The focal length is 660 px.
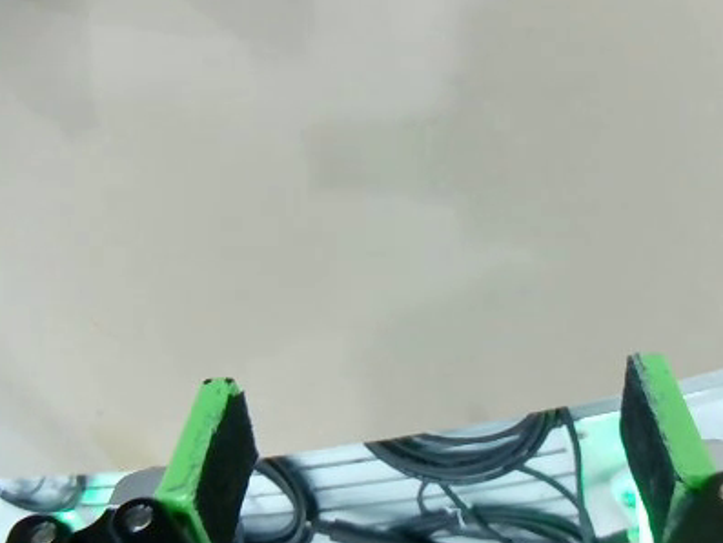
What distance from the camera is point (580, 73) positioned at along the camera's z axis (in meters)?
0.223

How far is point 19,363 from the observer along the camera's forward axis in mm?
382

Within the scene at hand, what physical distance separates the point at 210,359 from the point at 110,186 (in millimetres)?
103

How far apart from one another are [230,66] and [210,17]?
0.022m

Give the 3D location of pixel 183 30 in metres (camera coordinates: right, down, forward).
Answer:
(-0.074, -0.096, 0.248)

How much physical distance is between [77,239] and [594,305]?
25.2 centimetres

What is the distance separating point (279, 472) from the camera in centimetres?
58.7

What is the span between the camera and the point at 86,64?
0.869ft

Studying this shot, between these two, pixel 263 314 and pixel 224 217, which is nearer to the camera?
pixel 224 217

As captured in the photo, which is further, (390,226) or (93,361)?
(93,361)

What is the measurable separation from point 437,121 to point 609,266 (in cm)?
9.4

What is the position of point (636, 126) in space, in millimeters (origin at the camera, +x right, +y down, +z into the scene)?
(103, -54, 229)

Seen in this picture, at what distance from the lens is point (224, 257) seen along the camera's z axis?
30.1 cm

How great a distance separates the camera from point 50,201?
0.308m

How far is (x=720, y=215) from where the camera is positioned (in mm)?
238

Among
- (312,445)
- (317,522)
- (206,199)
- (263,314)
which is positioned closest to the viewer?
(206,199)

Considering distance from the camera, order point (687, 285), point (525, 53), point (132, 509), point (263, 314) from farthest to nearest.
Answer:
point (263, 314) > point (687, 285) > point (525, 53) > point (132, 509)

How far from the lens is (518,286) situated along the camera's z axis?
276 millimetres

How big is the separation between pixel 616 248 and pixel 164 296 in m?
0.215

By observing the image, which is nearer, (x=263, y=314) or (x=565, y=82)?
(x=565, y=82)

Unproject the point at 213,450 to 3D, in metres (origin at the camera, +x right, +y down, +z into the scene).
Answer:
(-0.027, 0.032, 0.115)

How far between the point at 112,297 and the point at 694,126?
0.288 meters

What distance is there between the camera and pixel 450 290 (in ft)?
0.933
